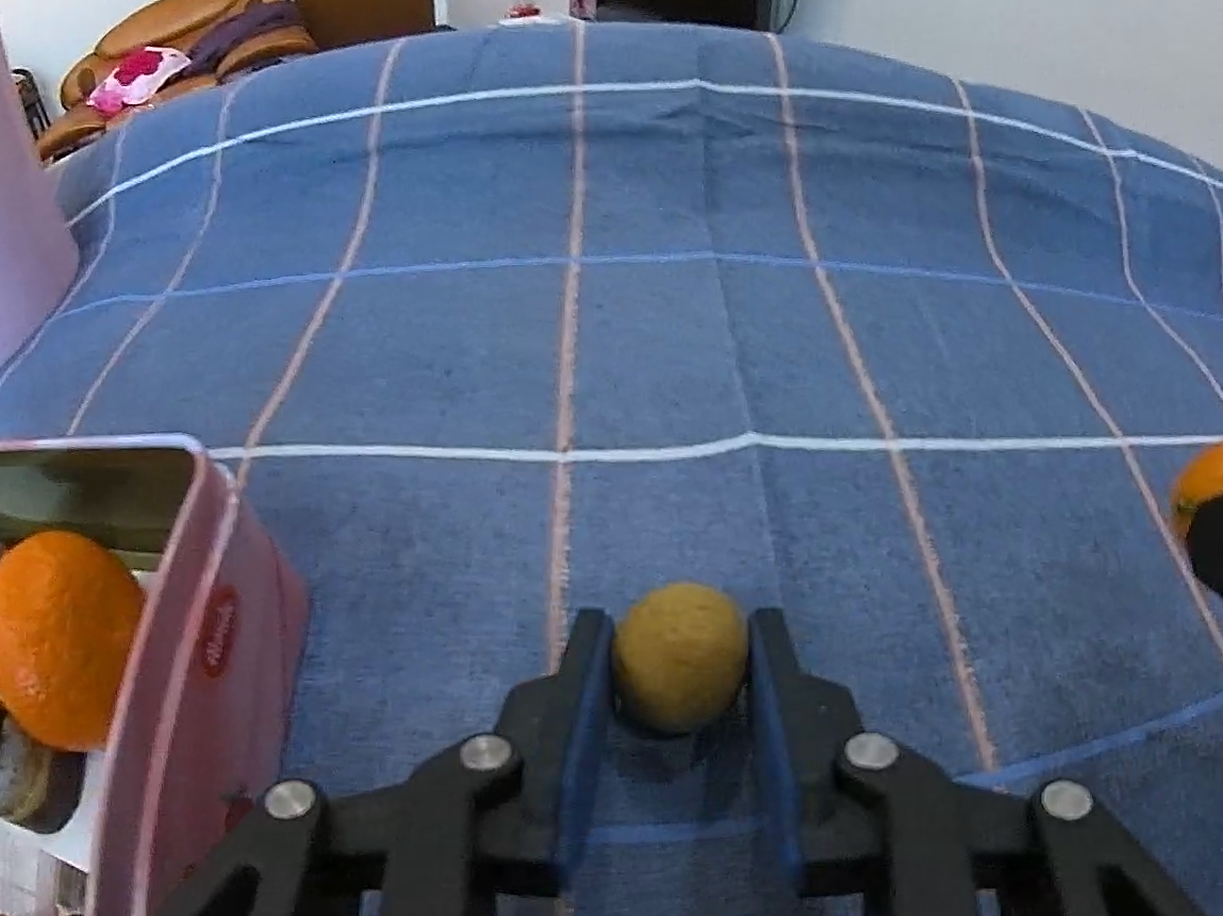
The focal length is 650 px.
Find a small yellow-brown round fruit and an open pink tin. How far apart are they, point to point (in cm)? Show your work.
Small yellow-brown round fruit: at (677, 658), depth ~ 10.4 cm
Open pink tin: at (202, 588), depth ~ 8.7 cm
Difference in the image plane ~ 8.1 cm
Depth difference = 10.4 - 8.7 = 1.7 cm
Total distance = sqrt(difference in the image plane**2 + depth difference**2) = sqrt(8.1**2 + 1.7**2) = 8.3 cm
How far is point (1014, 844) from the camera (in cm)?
6.2
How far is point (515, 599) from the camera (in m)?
0.133
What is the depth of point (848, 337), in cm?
20.2
